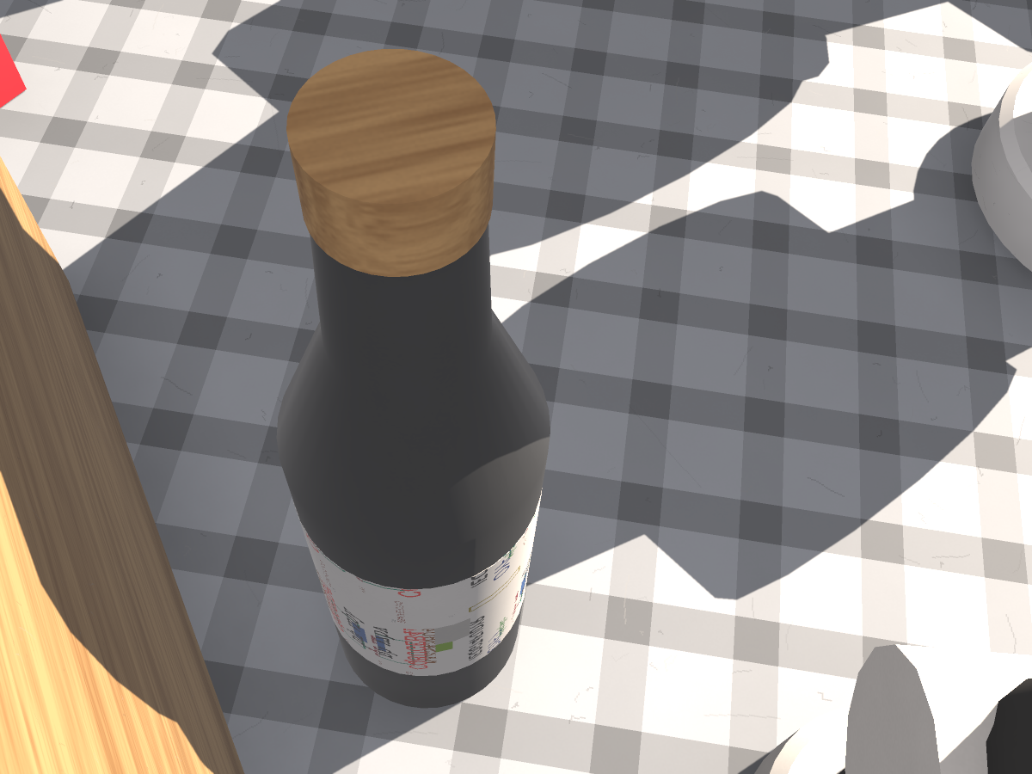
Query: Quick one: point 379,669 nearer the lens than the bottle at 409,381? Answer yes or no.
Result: no
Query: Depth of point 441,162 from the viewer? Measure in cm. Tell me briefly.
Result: Close to 14.9 cm.
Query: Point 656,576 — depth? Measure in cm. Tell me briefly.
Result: 36.3 cm from the camera.
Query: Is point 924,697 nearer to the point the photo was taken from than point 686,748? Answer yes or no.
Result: yes
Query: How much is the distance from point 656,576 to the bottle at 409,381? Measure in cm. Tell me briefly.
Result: They're about 20.1 cm apart.
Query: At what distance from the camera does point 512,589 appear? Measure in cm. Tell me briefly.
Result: 27.4 cm or so.
